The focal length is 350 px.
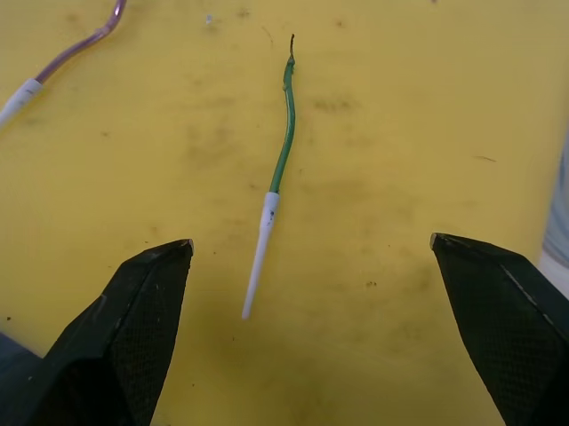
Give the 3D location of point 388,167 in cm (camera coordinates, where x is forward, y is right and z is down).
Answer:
(13.9, 4.3, -1.8)

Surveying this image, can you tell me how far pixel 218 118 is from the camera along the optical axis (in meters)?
0.143

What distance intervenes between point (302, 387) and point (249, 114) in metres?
0.104

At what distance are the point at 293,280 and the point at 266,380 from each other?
32mm

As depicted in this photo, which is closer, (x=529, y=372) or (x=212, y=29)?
(x=529, y=372)

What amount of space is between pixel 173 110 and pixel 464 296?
0.125 metres

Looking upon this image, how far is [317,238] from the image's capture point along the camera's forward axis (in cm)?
12.6

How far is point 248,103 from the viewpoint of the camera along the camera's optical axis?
0.481 feet

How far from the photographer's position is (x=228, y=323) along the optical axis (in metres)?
0.109

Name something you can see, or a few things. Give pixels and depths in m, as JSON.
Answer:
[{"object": "thin green wavy candle", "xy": [274, 202], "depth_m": 0.126}]

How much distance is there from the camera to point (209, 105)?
145mm

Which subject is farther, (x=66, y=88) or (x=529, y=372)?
(x=66, y=88)

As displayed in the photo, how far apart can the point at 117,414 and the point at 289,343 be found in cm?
5.7

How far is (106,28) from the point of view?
0.490ft

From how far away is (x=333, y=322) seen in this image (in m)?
0.113

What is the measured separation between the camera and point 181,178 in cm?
13.4

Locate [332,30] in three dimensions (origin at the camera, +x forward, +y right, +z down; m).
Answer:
(0.165, 0.024, -0.088)

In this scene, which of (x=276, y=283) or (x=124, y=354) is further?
(x=276, y=283)
